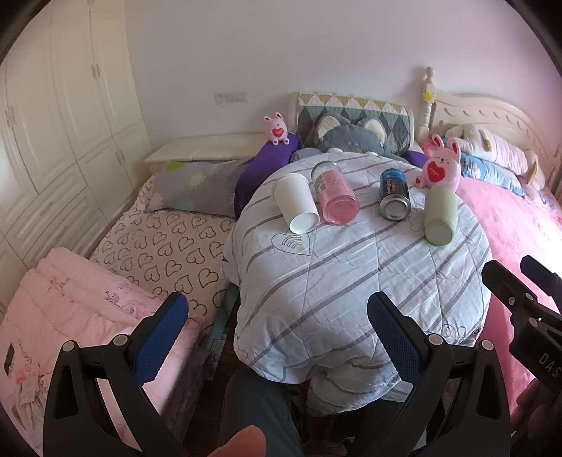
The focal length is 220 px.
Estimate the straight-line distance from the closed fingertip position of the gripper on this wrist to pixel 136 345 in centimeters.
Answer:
8.7

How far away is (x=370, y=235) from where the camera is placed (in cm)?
35.7

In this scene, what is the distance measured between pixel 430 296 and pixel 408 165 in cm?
45.1

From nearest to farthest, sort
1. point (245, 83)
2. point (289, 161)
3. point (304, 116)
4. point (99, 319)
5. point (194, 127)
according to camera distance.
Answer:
point (99, 319)
point (289, 161)
point (304, 116)
point (245, 83)
point (194, 127)

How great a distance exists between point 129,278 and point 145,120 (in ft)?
4.961

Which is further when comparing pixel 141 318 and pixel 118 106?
pixel 118 106

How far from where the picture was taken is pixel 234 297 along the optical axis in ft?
2.968

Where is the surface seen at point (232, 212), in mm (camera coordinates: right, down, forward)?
(-218, -96, 1060)

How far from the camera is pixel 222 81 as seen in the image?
1.217m

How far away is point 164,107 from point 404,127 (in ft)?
5.878

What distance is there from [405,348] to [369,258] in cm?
27.1

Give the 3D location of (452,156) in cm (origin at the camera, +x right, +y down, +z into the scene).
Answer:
(42.8, -18.1, 37.4)

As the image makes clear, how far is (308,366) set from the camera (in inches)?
13.36

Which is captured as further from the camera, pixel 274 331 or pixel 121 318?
pixel 121 318

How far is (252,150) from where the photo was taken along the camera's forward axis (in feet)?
4.100

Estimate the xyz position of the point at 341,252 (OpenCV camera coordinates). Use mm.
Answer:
(103, 33, 331)

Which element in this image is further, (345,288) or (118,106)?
(118,106)

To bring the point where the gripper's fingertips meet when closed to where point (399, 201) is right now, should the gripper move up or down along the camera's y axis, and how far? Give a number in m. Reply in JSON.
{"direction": "up", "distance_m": 0.089}

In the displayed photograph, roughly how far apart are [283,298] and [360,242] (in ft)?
0.523

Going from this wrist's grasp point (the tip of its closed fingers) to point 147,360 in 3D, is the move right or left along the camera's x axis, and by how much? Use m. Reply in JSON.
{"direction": "left", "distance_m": 0.050}

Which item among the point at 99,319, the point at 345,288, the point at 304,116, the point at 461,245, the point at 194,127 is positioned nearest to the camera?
the point at 345,288

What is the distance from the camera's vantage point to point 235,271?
50.0cm

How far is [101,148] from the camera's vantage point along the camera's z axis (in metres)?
1.197

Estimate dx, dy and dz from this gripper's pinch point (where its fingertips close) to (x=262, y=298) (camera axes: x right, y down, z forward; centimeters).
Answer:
(-2.0, 6.5, 18.3)

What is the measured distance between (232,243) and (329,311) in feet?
0.898

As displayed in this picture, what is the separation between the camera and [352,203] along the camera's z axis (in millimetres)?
348

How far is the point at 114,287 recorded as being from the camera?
57.6 centimetres
